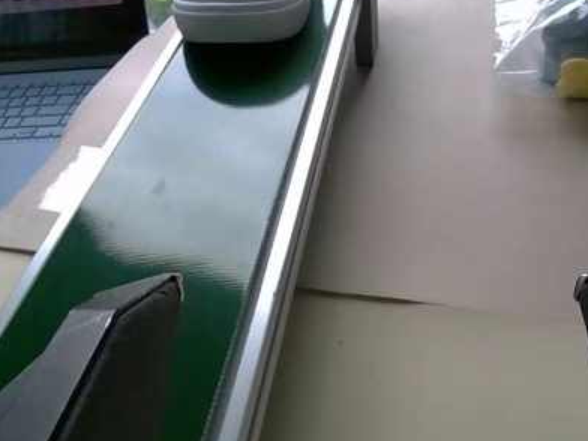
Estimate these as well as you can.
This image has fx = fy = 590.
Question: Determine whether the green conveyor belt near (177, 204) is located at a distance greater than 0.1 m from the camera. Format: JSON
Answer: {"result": true}

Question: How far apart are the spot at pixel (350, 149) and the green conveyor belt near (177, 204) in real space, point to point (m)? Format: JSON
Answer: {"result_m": 0.159}

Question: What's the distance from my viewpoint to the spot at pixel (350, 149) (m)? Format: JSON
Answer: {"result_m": 0.364}

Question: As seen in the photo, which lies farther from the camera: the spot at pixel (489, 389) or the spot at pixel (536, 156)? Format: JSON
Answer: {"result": "spot at pixel (536, 156)"}

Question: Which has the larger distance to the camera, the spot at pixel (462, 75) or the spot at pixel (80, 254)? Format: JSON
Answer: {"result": "spot at pixel (462, 75)"}

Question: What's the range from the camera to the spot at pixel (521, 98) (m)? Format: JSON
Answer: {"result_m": 0.381}

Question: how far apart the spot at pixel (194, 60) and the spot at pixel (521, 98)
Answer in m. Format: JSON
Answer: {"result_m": 0.208}

